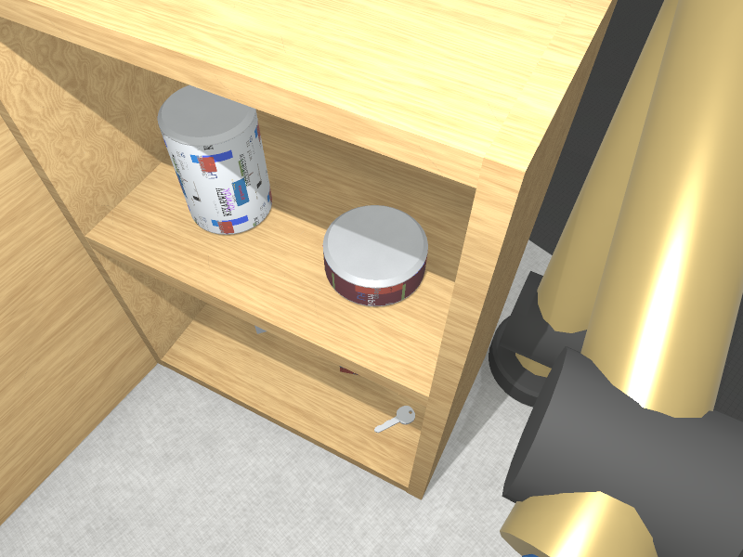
The spot at (x=97, y=150) appears at a camera distance of 48 centimetres.
The distance from the camera to the can near (x=216, y=159) is 43 centimetres.
From the camera's viewpoint, the closer of the spot at (x=723, y=161) and the key near (x=399, y=418) is the spot at (x=723, y=161).
The 3D distance between the key near (x=399, y=418) and the can near (x=216, y=159) comes to 36 centimetres.
The distance between the camera and the spot at (x=85, y=369) comes out to 60 centimetres.
The distance from the camera to the spot at (x=150, y=69) is 29 centimetres.
The range from the camera to the spot at (x=295, y=328) is 46 centimetres.
The range from the camera to the spot at (x=374, y=378) is 44 centimetres.
